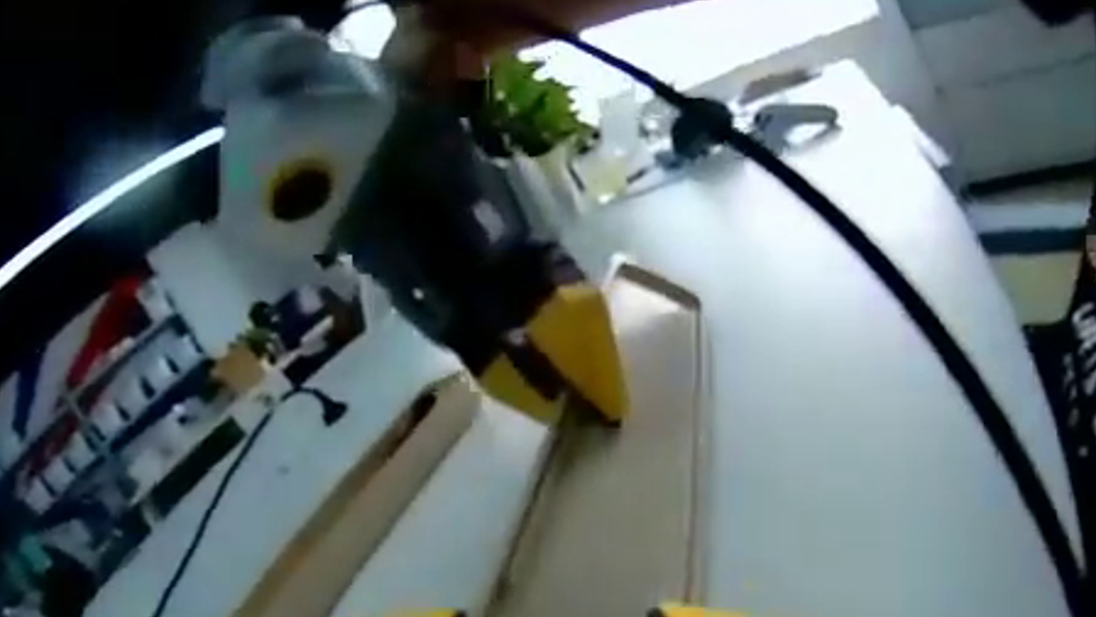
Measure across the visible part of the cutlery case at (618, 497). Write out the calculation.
Physical span ≈ 5.1 cm
Endpoints: (543, 471), (696, 524)
Apparent span = √((696 - 543)² + (524 - 471)²) = 162 px
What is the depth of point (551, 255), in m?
0.170
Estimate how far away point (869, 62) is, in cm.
154.8
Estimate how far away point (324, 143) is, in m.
0.139
